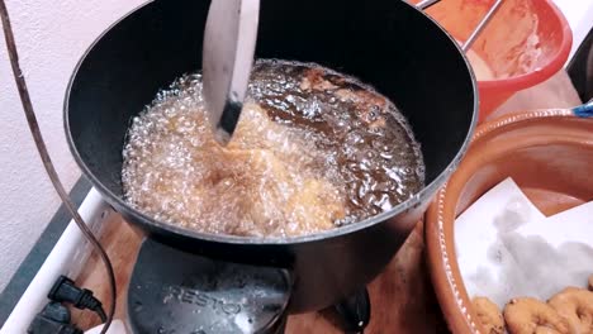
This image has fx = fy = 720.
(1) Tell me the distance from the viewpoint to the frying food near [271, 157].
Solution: Around 48.4 cm.
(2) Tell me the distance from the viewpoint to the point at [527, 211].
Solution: Around 60.2 cm.
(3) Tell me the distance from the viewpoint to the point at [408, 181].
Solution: Around 49.9 cm.
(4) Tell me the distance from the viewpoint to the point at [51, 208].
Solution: Around 63.9 cm.
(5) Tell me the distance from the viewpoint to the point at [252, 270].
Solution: Around 38.9 cm.
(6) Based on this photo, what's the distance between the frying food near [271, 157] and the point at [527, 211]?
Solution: Around 24.5 cm.
